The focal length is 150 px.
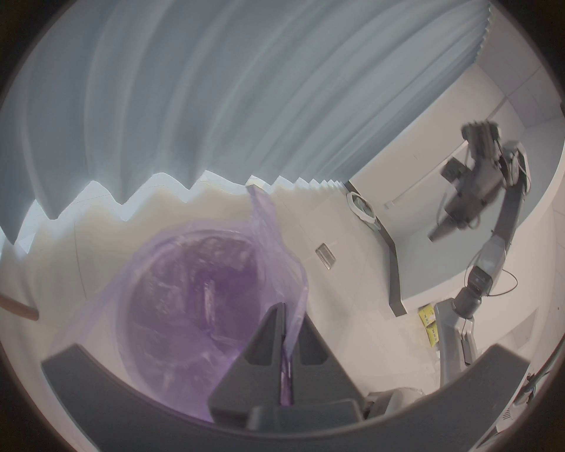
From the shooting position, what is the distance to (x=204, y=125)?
0.281 m

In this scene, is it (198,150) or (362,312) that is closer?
(198,150)

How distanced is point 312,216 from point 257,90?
72.1 centimetres

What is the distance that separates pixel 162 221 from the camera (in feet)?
1.208

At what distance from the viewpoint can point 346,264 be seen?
2.765ft

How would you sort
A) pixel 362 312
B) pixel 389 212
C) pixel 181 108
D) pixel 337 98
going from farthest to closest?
pixel 389 212 > pixel 362 312 > pixel 337 98 > pixel 181 108

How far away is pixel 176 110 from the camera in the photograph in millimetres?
248

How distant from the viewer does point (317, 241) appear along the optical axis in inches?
31.69

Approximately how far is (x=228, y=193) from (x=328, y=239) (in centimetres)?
60.7

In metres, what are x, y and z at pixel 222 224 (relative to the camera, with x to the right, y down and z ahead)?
(-0.203, -0.006, 0.493)

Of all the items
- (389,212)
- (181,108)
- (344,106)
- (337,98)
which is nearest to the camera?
(181,108)

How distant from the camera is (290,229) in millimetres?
736

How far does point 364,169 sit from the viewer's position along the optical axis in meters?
1.567

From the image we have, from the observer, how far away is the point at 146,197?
0.360m

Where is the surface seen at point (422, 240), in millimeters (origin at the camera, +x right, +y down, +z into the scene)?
(1443, 141, 1218)

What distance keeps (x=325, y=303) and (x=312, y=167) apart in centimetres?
75.7

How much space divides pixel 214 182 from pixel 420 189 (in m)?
1.941

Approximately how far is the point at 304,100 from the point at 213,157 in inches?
13.51

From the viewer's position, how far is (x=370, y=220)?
1.434 meters

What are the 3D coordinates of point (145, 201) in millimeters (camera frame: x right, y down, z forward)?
(-409, -74, 353)

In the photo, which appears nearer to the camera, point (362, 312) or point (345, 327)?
point (345, 327)

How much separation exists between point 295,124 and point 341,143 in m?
0.435

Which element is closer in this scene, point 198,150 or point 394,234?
point 198,150
